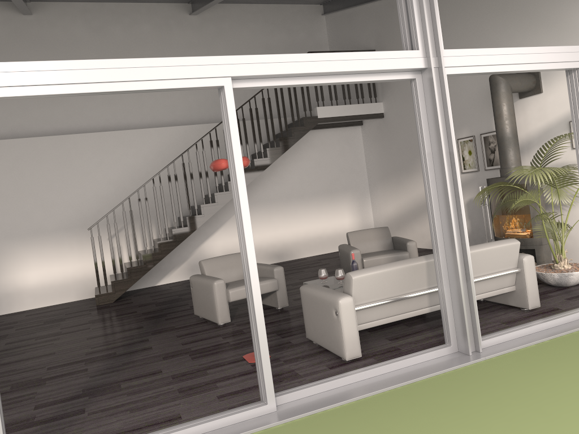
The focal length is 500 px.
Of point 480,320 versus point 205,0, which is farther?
point 205,0

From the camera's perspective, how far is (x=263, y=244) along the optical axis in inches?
407

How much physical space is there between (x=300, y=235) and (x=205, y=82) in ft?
25.1

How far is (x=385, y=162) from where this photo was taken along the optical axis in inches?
413

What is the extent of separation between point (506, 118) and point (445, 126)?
324 centimetres

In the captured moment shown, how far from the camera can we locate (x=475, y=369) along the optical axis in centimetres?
355

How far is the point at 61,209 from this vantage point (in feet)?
29.5

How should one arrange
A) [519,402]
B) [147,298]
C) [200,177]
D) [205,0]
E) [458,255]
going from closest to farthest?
[519,402]
[458,255]
[147,298]
[200,177]
[205,0]

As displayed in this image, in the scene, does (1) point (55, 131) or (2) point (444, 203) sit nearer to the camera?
(2) point (444, 203)

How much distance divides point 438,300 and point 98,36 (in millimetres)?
8905

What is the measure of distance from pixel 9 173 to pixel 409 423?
8.24 m

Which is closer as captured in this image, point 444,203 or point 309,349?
point 444,203

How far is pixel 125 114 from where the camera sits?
1043 cm

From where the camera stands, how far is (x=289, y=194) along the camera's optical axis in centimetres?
1059

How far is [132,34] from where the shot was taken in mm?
10531

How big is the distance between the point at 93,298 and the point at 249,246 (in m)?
6.80

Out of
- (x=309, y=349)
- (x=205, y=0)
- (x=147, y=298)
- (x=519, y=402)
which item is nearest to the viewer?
(x=519, y=402)

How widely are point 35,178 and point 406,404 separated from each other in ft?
26.0

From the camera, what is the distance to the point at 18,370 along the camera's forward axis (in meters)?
5.10

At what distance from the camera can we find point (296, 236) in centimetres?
1061

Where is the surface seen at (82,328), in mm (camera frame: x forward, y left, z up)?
(6656, 2753, -1741)

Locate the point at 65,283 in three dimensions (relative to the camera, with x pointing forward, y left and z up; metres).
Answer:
(8.98, 4.02, -1.54)

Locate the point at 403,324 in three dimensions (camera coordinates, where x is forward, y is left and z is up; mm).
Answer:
(4893, -1113, -1236)
